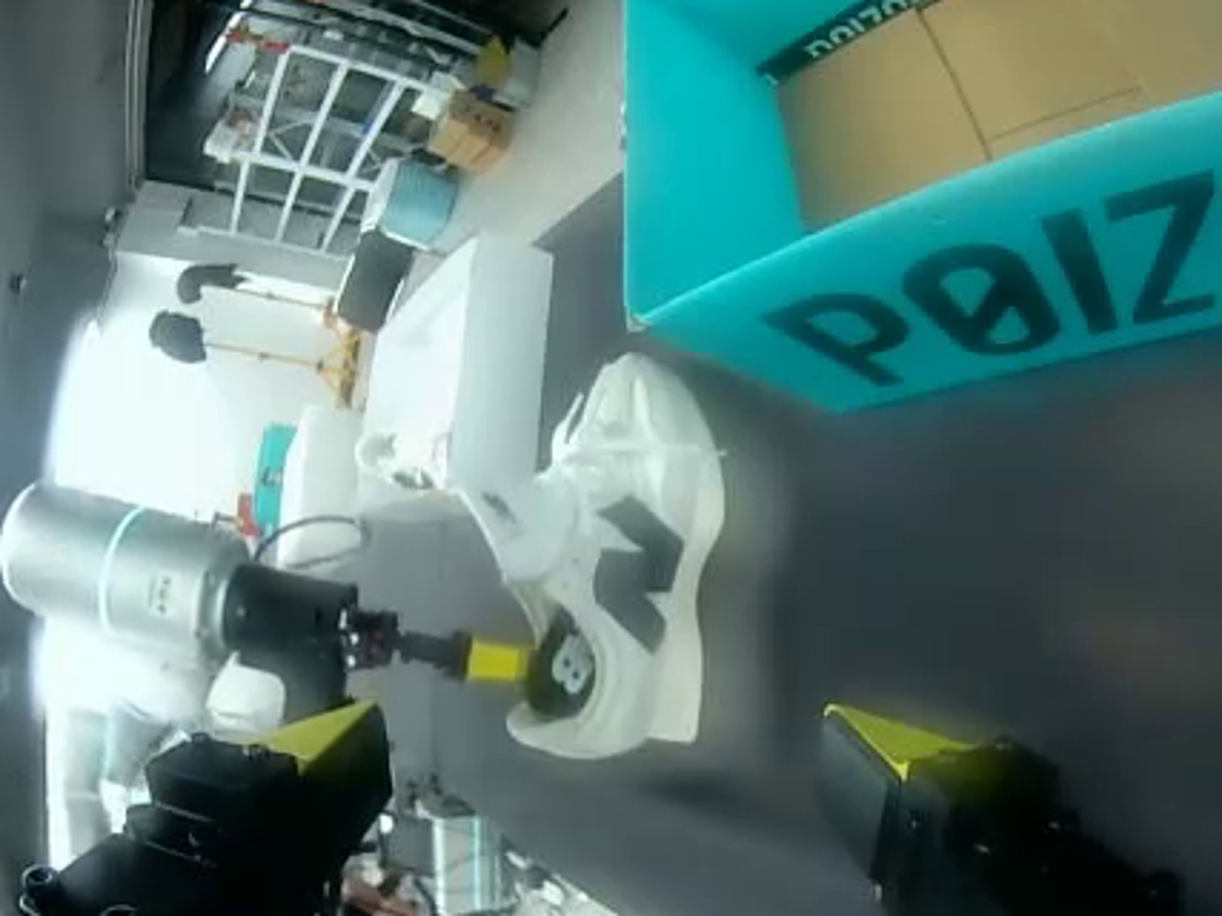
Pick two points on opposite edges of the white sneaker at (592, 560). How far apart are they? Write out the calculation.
Real size ≈ 14.2 cm
Endpoints: (504, 578), (717, 536)
Size in the image = √((717 - 504)² + (578 - 536)²) = 217 px
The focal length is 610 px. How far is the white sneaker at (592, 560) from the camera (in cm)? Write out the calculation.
Distance = focal length × real size / size in the image = 610 × 14.2 / 217 = 39.9 cm
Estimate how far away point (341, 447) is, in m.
1.212
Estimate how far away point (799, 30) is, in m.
0.323
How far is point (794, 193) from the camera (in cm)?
35.9
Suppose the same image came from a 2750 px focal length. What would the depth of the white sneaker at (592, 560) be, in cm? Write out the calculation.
Distance = focal length × real size / size in the image = 2750 × 14.2 / 217 = 180.0 cm
